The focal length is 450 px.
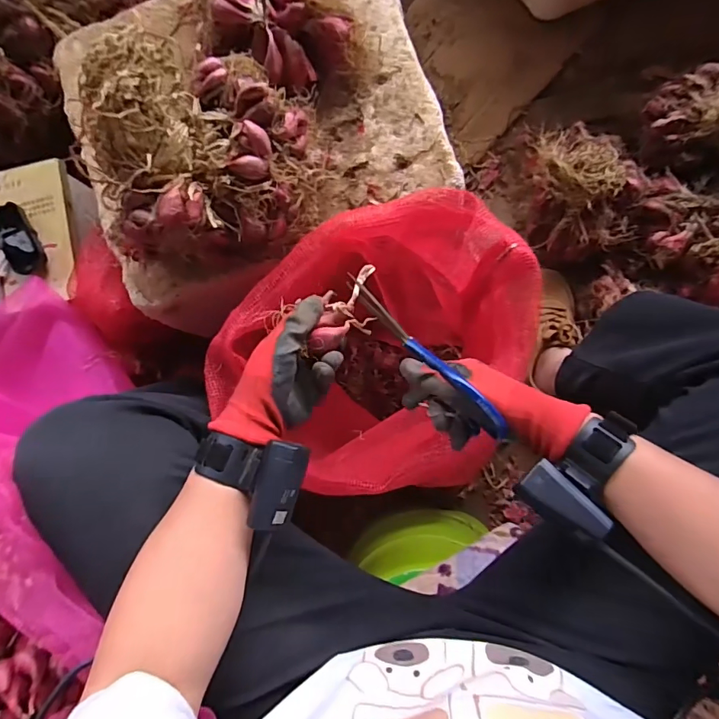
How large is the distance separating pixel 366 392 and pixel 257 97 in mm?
421

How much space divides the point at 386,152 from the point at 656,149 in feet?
1.732

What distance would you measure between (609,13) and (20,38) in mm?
1072

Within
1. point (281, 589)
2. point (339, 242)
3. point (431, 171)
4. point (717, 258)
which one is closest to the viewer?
point (281, 589)

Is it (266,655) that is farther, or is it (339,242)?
(339,242)

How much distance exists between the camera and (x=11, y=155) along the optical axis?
2.799 feet

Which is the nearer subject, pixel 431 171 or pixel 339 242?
pixel 339 242

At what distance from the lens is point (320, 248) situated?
0.500 meters

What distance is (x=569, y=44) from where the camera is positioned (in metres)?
0.871

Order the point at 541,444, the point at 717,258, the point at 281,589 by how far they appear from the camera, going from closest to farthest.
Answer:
1. the point at 541,444
2. the point at 281,589
3. the point at 717,258

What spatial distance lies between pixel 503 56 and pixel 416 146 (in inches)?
20.27

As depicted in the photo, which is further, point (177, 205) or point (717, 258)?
point (717, 258)

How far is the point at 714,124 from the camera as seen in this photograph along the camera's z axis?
2.346ft

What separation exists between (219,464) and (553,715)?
276mm

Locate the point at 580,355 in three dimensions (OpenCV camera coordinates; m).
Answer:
(0.321, -0.005, 0.647)

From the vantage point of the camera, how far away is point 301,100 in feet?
1.721

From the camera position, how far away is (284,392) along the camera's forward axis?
0.400 m

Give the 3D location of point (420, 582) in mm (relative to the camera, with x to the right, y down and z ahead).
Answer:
(72, 262, 526)

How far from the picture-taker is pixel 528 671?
0.310 m

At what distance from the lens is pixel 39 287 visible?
723mm

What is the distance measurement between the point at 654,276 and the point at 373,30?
0.611 meters

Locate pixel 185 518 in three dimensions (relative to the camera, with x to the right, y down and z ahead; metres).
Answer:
(-0.132, 0.122, 0.347)

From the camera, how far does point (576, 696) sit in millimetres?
306
